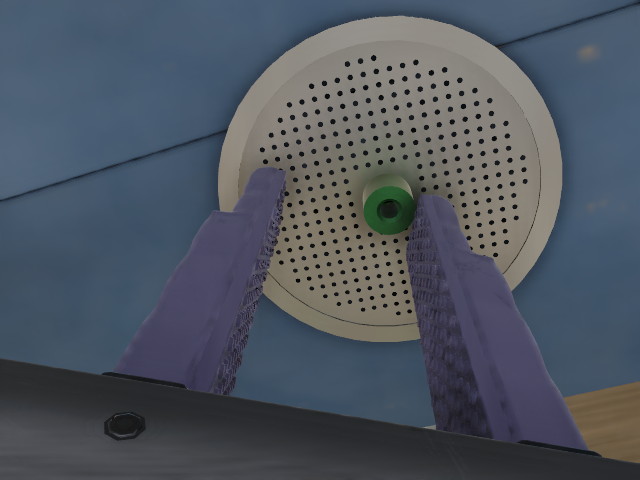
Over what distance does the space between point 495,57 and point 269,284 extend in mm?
117

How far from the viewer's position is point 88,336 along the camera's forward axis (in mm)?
252

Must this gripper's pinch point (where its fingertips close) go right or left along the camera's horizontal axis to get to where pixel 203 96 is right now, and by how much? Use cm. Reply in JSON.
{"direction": "left", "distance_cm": 5.1}

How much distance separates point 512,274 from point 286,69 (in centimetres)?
11.4

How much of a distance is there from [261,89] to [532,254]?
11.7 cm

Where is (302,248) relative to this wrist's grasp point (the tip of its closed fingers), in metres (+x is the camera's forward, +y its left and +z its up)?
(0.023, 0.016, -0.012)

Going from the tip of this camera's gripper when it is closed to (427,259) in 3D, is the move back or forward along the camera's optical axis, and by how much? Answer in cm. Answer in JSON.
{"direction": "back", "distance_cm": 3.7}

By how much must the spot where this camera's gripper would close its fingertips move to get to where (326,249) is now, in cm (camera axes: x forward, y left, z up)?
(2.1, 0.7, -1.3)

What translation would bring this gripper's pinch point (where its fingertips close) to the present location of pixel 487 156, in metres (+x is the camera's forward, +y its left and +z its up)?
(0.004, -0.050, 0.020)

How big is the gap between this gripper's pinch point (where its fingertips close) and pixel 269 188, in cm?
3.6

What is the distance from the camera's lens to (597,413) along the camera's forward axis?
1233 millimetres

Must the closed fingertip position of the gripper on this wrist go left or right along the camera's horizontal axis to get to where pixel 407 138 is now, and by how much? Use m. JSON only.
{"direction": "right", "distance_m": 0.021}

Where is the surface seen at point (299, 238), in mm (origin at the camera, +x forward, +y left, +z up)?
(229, 8, 1)

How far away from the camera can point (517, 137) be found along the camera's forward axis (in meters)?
0.209

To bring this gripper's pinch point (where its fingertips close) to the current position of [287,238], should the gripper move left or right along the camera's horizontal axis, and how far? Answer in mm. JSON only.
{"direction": "left", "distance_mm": 22}

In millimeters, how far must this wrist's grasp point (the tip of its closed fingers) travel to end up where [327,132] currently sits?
30

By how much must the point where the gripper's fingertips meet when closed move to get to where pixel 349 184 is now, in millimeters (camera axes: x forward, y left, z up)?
(10, -1, 11)

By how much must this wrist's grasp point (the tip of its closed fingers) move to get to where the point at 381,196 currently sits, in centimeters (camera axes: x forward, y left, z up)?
(-0.4, -1.1, 0.6)

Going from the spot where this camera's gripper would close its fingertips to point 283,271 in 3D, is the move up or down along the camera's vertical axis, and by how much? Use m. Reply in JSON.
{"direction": "down", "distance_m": 0.022}

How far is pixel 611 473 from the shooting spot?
3.02 inches
